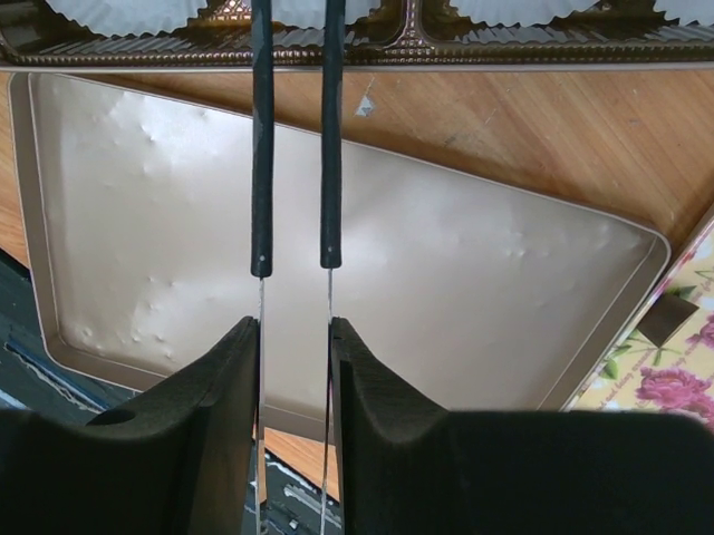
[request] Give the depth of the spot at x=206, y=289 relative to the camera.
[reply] 28cm from the camera.
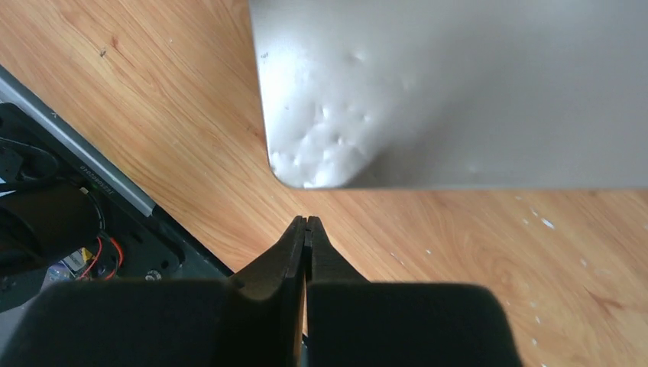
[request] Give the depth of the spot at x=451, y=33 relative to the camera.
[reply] 13cm from the camera.
